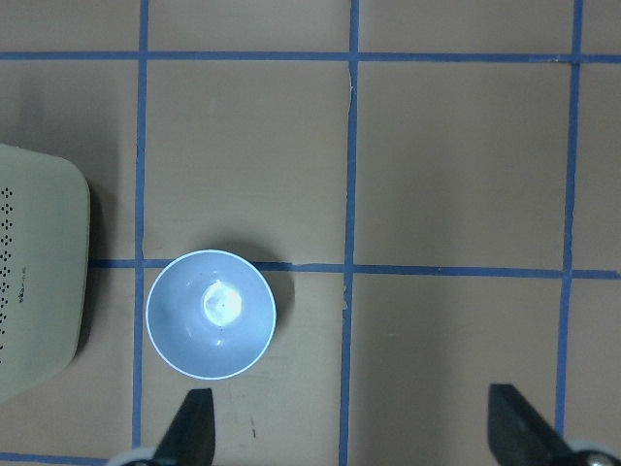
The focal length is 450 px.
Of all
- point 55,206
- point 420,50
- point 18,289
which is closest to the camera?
point 18,289

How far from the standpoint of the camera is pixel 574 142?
486 mm

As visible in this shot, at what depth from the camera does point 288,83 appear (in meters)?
0.491

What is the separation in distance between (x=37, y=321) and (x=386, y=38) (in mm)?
460

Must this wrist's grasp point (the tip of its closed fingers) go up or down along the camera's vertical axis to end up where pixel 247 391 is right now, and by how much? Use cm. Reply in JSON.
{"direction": "down", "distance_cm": 12.1}

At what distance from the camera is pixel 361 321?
0.496 m

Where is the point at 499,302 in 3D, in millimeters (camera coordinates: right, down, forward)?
(202, 77, 493)

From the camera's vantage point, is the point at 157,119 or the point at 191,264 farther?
the point at 157,119

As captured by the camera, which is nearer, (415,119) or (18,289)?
(18,289)

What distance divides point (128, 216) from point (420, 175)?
12.90 inches

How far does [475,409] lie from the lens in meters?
0.497

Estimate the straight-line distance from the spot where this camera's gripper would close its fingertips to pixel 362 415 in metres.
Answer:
0.369

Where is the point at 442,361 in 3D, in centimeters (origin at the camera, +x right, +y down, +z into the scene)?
(14.1, 14.3, 49.6)

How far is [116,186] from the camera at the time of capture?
1.649 ft

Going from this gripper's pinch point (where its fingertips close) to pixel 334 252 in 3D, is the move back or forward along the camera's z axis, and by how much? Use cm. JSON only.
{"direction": "forward", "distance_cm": 33.4}

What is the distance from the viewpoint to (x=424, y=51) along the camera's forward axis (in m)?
0.485

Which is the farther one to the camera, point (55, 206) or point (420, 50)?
point (420, 50)

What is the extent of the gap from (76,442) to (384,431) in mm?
352

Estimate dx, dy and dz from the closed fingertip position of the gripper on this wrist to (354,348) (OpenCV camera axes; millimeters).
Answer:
(32, 70, 336)

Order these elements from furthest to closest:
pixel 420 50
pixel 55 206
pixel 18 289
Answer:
pixel 420 50, pixel 55 206, pixel 18 289

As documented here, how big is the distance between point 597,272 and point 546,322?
77mm

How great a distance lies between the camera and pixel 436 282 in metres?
0.493

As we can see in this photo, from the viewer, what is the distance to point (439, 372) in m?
0.496

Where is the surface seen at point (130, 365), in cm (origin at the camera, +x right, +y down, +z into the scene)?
(-21.0, 15.2, 51.0)

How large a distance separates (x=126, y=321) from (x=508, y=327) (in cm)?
42.7

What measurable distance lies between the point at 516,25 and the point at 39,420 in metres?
0.691

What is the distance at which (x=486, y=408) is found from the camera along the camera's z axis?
0.495m
